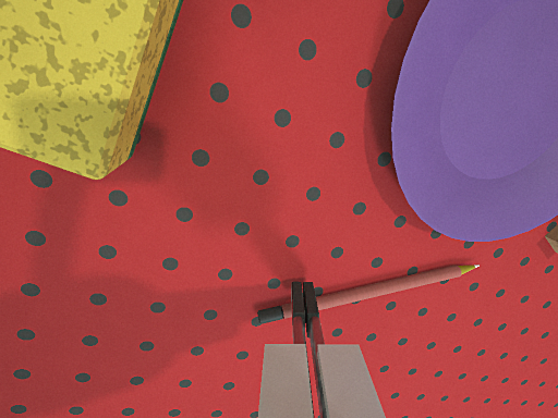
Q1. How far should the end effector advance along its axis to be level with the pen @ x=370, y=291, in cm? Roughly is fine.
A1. About 1 cm.

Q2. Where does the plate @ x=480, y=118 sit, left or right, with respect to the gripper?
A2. Right.

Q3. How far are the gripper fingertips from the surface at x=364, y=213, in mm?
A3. About 55 mm.

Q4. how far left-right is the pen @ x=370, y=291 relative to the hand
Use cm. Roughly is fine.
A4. Right: 4 cm.

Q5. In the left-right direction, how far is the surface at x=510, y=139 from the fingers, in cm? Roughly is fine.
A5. Right: 11 cm.

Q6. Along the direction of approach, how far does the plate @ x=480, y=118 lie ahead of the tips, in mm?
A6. About 6 mm.

